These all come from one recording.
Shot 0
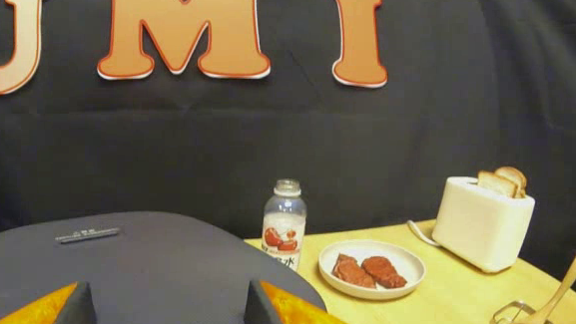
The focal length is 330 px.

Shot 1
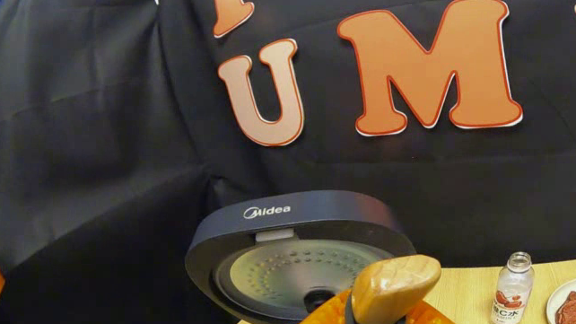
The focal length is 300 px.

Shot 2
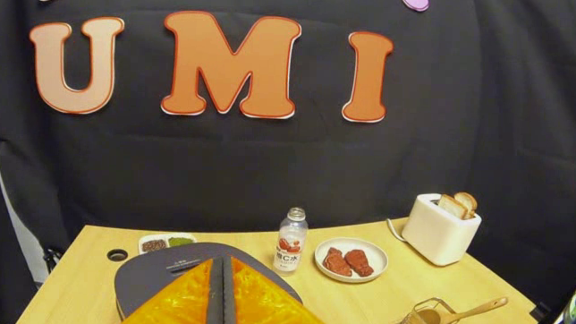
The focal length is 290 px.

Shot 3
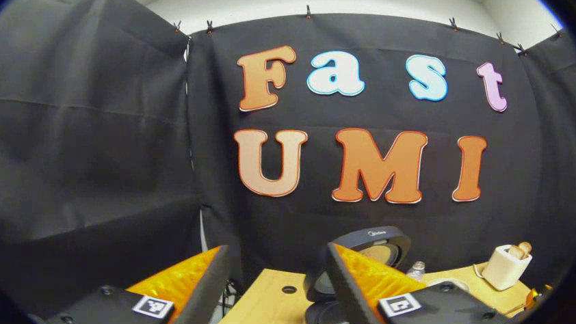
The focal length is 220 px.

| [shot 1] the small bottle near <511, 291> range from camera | 12.2 inches |
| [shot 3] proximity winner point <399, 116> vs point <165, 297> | Point <165, 297> |
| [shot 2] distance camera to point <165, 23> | 24.0 inches |
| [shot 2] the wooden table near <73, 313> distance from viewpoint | 15.0 inches |
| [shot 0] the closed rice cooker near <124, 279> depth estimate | 6.4 inches |
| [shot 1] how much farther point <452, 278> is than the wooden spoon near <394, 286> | 17.9 inches |
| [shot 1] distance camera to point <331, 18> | 24.5 inches |
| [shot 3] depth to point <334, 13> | 32.9 inches |
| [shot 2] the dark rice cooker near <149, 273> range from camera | 13.5 inches |
